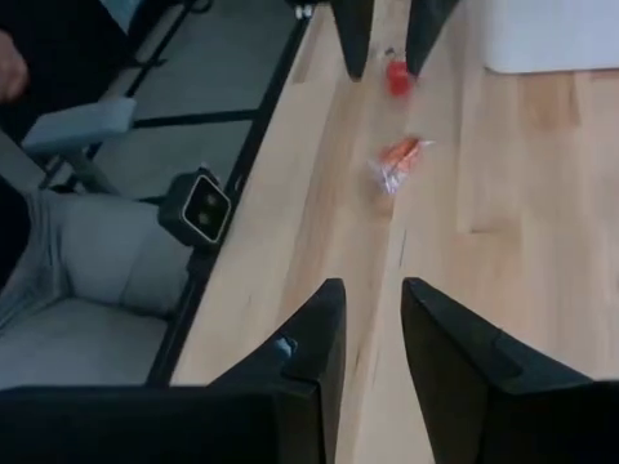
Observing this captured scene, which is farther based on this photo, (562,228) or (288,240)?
(288,240)

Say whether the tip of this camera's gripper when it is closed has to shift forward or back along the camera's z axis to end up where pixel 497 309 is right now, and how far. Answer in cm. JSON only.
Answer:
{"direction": "forward", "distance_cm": 13.9}

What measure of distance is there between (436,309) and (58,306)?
67.5cm

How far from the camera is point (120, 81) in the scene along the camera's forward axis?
2591 mm

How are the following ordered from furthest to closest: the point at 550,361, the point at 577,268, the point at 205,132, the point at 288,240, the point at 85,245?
the point at 205,132, the point at 85,245, the point at 288,240, the point at 577,268, the point at 550,361

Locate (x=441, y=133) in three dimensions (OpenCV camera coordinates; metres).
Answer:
(0.109, -0.081, 0.338)

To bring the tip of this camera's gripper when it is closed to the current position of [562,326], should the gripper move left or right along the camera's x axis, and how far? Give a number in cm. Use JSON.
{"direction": "right", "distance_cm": 12.5}

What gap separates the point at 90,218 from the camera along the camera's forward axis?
69.0 centimetres

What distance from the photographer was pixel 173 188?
333 mm

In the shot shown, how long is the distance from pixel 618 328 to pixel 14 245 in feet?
2.305

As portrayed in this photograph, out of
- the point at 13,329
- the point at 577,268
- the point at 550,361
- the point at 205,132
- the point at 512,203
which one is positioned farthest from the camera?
the point at 205,132

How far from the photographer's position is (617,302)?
0.735 ft

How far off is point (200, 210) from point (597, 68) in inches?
13.14

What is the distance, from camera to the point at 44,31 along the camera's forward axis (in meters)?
2.100

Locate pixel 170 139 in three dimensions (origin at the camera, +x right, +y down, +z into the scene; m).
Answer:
(-0.656, -0.441, 2.061)

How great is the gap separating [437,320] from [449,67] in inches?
14.09

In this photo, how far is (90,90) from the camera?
2.342 m

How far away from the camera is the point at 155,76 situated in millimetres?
2493

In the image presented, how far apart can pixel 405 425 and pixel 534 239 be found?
0.466 ft

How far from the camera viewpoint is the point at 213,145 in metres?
1.912

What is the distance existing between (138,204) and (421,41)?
60.4cm

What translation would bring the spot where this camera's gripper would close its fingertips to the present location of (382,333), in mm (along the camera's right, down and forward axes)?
(28, 47, 158)

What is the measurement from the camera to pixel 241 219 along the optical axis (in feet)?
1.198

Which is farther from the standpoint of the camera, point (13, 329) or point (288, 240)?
point (13, 329)

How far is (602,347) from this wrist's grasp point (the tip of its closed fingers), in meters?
0.182

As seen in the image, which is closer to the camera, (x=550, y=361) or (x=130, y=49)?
(x=550, y=361)

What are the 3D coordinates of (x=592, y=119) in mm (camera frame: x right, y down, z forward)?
(210, -84, 293)
